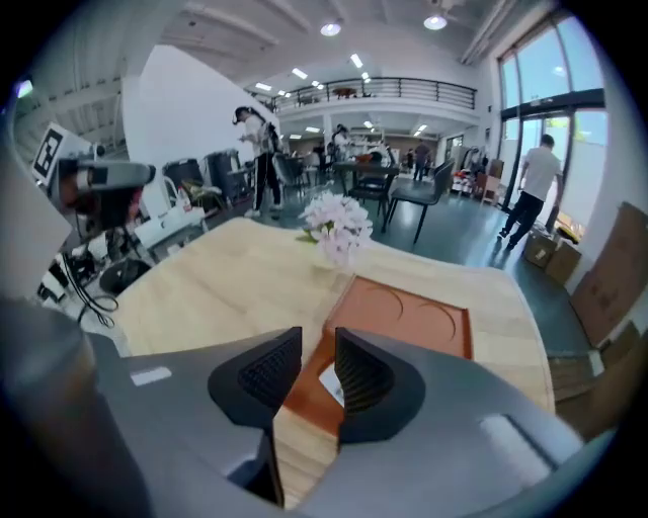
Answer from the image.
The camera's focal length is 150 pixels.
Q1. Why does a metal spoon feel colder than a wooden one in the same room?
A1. Metal conducts heat away from your hand faster than wood does.

Q2. What's the depth to the spot at <293, 276> in mm? A rough figure will do.
A2. 425

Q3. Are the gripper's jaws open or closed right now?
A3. Slightly open

Q4. How far into the scene is the spot at <441, 203>, counting from the camera in mm? A rough figure will do.
A4. 2421

Q5. Now determine: the spot at <282, 295> or the spot near <330, 383>, which is farther from the camera?
A5. spot at <282, 295>

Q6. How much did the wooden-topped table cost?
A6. The photo can't tell me that.

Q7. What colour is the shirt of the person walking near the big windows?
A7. White

